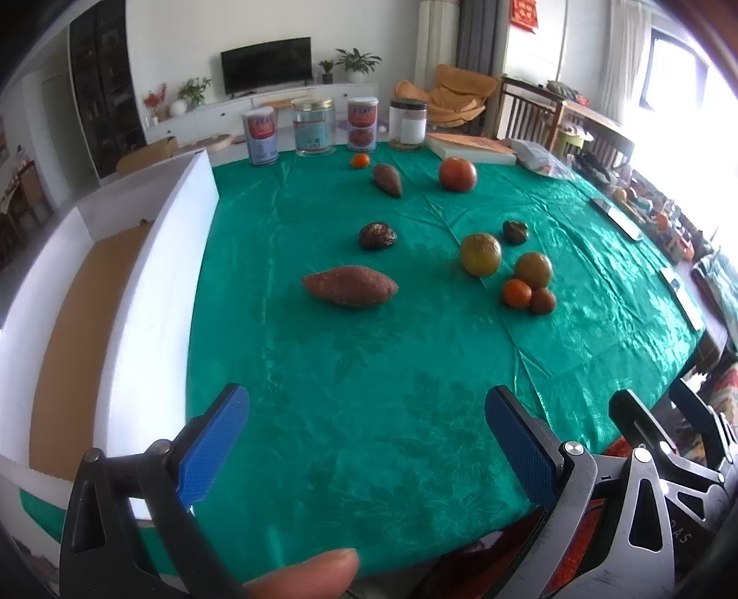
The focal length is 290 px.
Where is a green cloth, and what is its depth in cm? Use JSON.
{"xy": [367, 446], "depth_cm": 19.9}
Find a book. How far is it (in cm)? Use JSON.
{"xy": [480, 150], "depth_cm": 54.2}
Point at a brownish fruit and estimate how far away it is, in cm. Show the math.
Position in the image: (344, 285)
Edges: (303, 286), (397, 286)
Size in pixels = 397 − 303 = 94 px
Physical size ≈ 9.2 cm
Depth = focal length × physical size / size in pixels = 290 × 9.2 / 94 = 28.4 cm
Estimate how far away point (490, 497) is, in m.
0.168
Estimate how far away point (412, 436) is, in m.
0.205
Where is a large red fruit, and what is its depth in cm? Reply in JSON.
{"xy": [457, 173], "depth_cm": 41.5}
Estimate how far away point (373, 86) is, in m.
2.165
